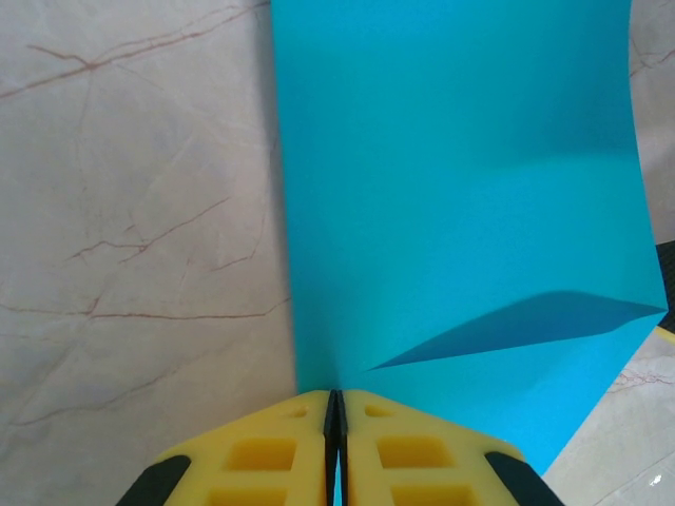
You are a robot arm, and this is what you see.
1. Vertically, in the gripper's view, how far is the paper at (454, 190) from the jaws' center line, in cm?
4.4 centimetres up
2. how much to nudge the hand left or right for the paper at (454, 190)
Report lengths in cm.
2.7 centimetres to the right
3. How far off is the paper at (454, 190) from whoever took this picture, in cm?
about 9.4 centimetres
